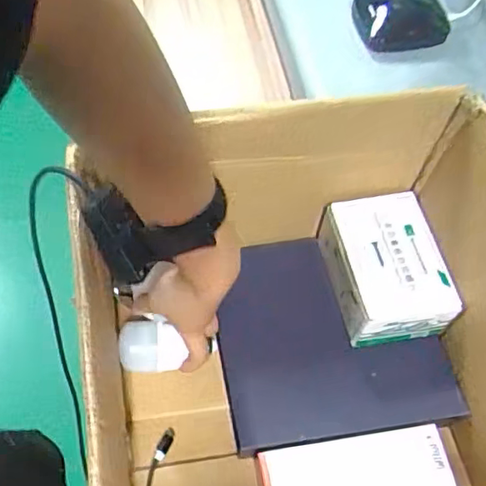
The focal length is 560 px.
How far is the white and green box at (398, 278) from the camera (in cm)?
52.1
